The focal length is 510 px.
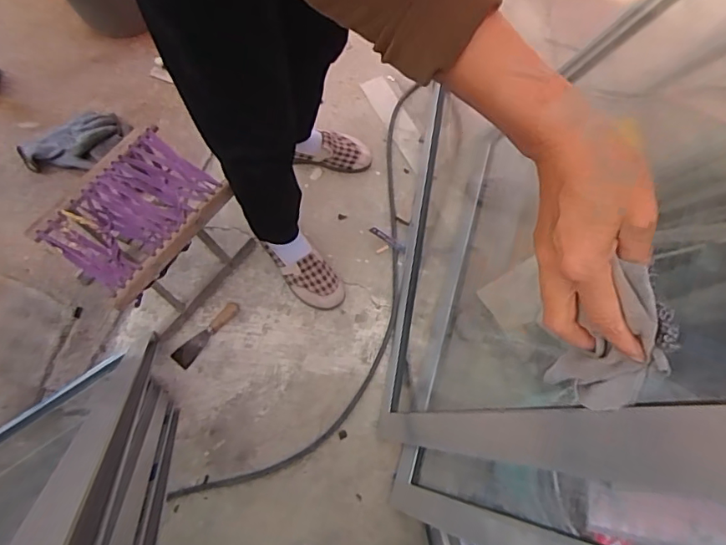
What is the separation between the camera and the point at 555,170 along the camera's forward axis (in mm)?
321

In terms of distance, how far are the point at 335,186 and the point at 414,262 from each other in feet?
0.953

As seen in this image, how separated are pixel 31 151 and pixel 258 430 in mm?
824

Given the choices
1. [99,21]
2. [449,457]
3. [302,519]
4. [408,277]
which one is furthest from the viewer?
[99,21]

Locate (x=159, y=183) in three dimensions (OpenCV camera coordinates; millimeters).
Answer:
(-378, -165, 946)

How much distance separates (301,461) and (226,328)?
32.2 centimetres

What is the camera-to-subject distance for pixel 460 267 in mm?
1124

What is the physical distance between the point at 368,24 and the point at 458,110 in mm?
1050

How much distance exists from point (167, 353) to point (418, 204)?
0.651 meters

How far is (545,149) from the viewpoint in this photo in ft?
1.052

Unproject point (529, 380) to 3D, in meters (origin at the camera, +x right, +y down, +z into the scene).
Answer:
(0.372, 0.242, 1.141)

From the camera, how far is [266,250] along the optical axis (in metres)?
1.118

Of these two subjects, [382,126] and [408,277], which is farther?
[382,126]

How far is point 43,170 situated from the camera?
3.856 ft

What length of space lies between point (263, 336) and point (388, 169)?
50.6 centimetres

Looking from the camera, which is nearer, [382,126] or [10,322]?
[10,322]

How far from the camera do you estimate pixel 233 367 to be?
1087mm

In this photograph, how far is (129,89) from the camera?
4.179 feet

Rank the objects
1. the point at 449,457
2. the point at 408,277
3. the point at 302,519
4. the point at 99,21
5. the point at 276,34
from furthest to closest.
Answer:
the point at 99,21 → the point at 408,277 → the point at 302,519 → the point at 449,457 → the point at 276,34

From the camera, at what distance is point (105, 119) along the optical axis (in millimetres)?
1197

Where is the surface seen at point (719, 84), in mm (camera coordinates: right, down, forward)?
(1016, -536, 1450)

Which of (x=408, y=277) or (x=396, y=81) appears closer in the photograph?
(x=408, y=277)

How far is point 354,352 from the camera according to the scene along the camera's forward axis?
110.8 cm
